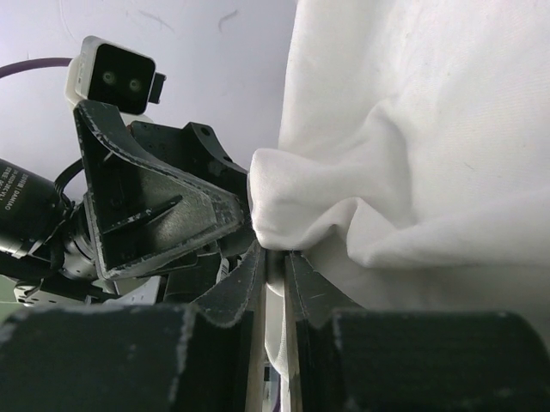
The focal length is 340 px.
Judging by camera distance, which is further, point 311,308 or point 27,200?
point 27,200

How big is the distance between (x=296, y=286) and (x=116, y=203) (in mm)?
129

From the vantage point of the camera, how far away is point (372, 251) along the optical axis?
12.1 cm

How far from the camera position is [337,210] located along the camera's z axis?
13.3 cm

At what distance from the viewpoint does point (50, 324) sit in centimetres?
3.4

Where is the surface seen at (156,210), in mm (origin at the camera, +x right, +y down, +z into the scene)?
(-62, 3, 169)

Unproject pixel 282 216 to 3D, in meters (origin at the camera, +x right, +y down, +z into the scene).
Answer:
(0.001, 0.005, 0.137)

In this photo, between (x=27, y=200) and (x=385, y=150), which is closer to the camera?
(x=385, y=150)

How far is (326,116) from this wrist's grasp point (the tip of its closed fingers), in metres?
0.062

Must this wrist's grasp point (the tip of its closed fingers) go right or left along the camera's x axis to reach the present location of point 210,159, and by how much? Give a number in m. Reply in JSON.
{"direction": "left", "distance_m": 0.047}

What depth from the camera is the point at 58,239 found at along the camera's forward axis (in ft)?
0.791

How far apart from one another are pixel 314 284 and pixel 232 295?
0.023 m

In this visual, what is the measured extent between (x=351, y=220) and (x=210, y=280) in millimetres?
241

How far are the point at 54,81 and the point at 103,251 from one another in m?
0.459

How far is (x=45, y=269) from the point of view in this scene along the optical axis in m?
0.256

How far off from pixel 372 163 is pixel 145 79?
182 millimetres

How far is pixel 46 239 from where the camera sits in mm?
235

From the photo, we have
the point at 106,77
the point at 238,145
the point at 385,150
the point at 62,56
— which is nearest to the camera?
the point at 385,150

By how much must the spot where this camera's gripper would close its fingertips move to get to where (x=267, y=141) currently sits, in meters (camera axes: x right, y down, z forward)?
(-0.020, -0.127, 0.437)

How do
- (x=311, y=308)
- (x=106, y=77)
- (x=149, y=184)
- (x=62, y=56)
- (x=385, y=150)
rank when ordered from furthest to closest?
(x=62, y=56) → (x=106, y=77) → (x=149, y=184) → (x=385, y=150) → (x=311, y=308)

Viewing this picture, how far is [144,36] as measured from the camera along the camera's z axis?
44.7 centimetres

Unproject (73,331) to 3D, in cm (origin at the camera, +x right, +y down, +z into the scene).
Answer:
(-2.1, 1.3, 3.3)

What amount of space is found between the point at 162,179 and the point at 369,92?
0.106 metres

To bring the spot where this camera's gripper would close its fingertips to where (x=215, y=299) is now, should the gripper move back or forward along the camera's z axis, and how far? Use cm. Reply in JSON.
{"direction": "back", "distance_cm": 6.6}

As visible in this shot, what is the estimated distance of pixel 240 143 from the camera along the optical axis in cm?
59.1

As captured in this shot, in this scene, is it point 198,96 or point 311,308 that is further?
point 198,96

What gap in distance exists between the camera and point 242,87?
0.503 metres
